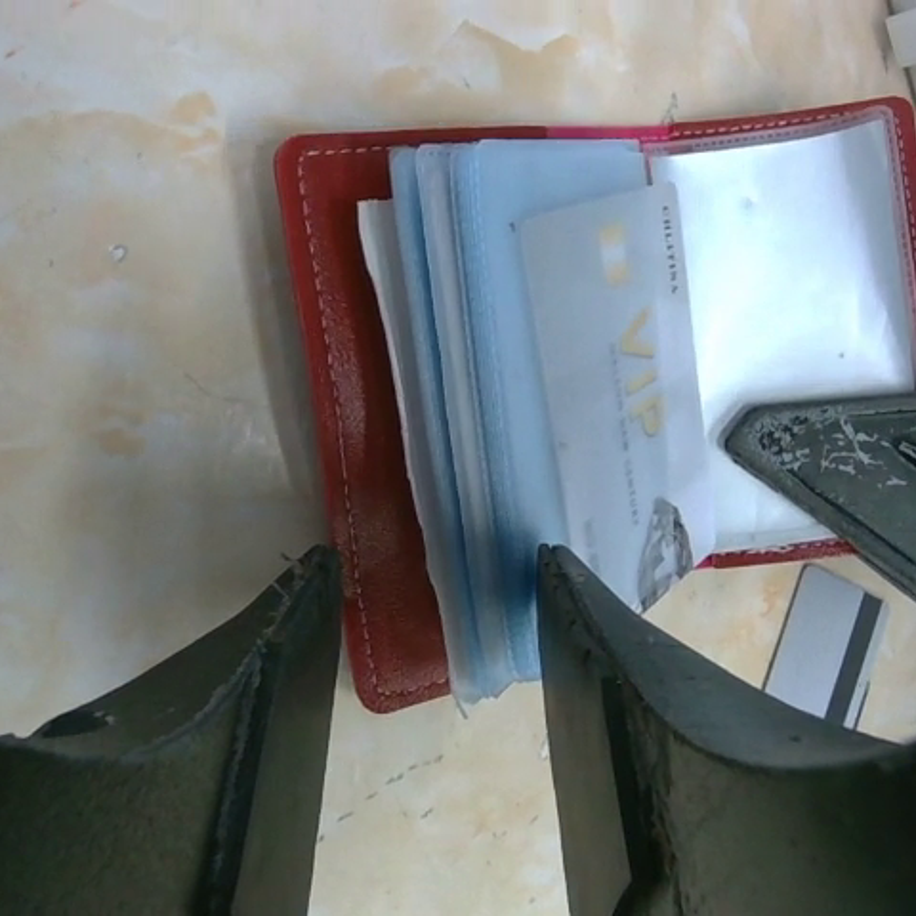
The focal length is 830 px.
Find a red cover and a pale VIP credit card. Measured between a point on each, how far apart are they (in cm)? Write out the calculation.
Red cover: at (331, 163), depth ≈ 13.9 cm
Pale VIP credit card: at (605, 281), depth ≈ 15.6 cm
Gap in the image plane ≈ 5.3 cm
Depth gap = 15.6 − 13.9 = 1.7 cm
Straight-line distance = √(gap in the image plane² + depth gap²) = √(5.3² + 1.7²) = 5.6 cm
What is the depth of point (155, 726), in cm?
7.2
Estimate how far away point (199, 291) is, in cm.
13.4
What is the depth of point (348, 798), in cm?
16.3
